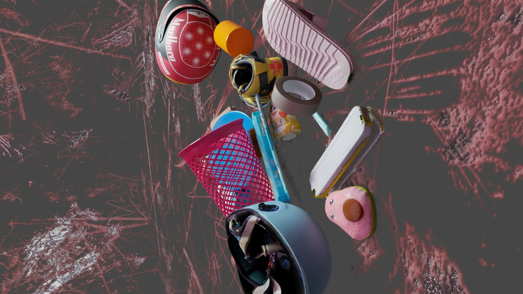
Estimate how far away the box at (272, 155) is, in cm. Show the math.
Opposite edges: (255, 95), (287, 202)
Physical size across the view ≈ 25.1 cm
Apparent size = √((287 − 255)² + (202 − 95)²) = 112 px
Focal length ≈ 370 px
Distance from the camera = focal length × physical size / apparent size = 370 × 25.1 / 112 = 82.9 cm
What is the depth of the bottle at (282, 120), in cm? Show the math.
Opposite edges: (272, 101), (293, 139)
Physical size across the view ≈ 9.4 cm
Apparent size = √((293 − 272)² + (139 − 101)²) = 43 px
Distance from the camera = focal length × physical size / apparent size = 370 × 9.4 / 43 = 80.9 cm
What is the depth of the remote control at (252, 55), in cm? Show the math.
Opposite edges: (254, 50), (249, 104)
Physical size across the view ≈ 14.4 cm
Apparent size = √((254 − 249)² + (104 − 50)²) = 54 px
Distance from the camera = focal length × physical size / apparent size = 370 × 14.4 / 54 = 98.7 cm
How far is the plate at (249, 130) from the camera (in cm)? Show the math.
Opposite edges: (210, 122), (260, 155)
Physical size across the view ≈ 17.0 cm
Apparent size = √((260 − 210)² + (155 − 122)²) = 60 px
Distance from the camera = focal length × physical size / apparent size = 370 × 17.0 / 60 = 104.8 cm
